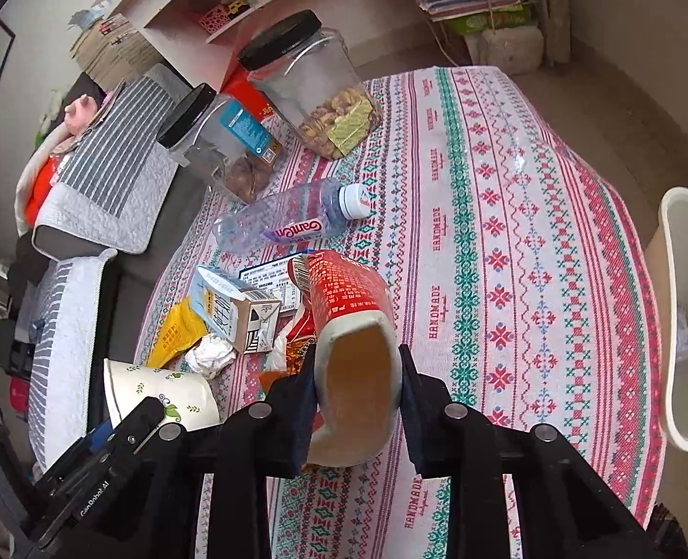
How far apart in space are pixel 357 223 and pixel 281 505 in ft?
0.887

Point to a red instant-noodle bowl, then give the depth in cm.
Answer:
(350,327), 8.9 cm

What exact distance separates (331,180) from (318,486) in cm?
26.4

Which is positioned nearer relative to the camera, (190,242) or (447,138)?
(447,138)

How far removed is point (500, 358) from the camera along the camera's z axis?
0.175 meters

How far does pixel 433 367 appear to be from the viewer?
0.196 meters

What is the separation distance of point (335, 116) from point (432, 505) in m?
0.366

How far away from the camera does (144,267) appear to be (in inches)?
26.39

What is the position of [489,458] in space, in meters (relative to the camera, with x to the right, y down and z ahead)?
(0.033, 0.041, 0.054)

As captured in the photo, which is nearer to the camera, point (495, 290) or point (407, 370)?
point (407, 370)

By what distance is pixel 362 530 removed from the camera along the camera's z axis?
0.165 metres

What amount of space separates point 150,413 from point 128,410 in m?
0.021

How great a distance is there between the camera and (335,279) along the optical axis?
115 mm

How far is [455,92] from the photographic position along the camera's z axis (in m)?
0.288

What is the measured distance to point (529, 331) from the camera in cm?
17.2

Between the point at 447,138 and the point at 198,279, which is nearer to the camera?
the point at 447,138

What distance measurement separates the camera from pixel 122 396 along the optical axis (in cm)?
15.6

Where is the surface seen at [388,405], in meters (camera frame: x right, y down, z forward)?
(0.015, 0.045, 0.099)

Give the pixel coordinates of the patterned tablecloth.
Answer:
[506, 254]
